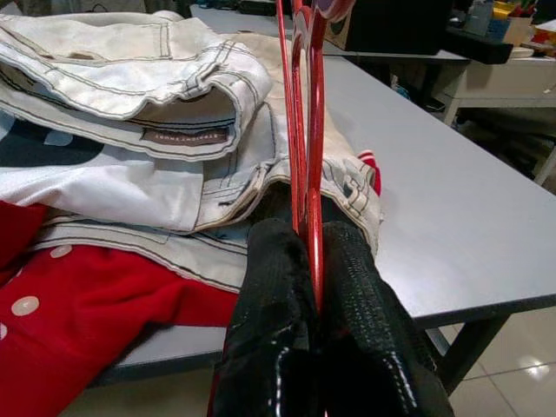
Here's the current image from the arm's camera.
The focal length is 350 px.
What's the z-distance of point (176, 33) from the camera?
Approx. 34.0cm.
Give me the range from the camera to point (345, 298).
Approx. 6.3cm.
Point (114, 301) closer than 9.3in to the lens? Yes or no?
Yes.
